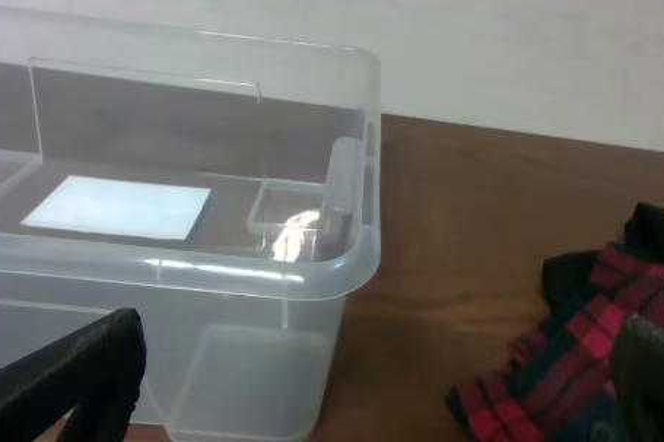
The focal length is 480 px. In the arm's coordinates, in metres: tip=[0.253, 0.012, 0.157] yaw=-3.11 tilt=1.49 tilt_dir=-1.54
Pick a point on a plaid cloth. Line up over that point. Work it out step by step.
Plaid cloth: at (588, 343)
Going straight down, the gripper lands: below the image
Offset right in the image: about 0.123 m
Offset up in the image: about 0.114 m
Image right, in the arm's axes = (cos(yaw), sin(yaw)) = (cos(-3.11), sin(-3.11)) = (-1.000, -0.032)
Image up, in the arm's axes = (-sin(yaw), cos(yaw)) = (0.032, -1.000)
Move = offset right * image right + offset up * image up = 0.123 * (-1.000, -0.032) + 0.114 * (0.032, -1.000) = (-0.119, -0.118) m
Target = tip + move = (0.253, 0.012) + (-0.119, -0.118) = (0.134, -0.106) m
Length of the move = sqrt((-0.119)^2 + (-0.118)^2) = 0.168 m
Lined up already (within 0.02 m)? 0.168 >= 0.02, so no
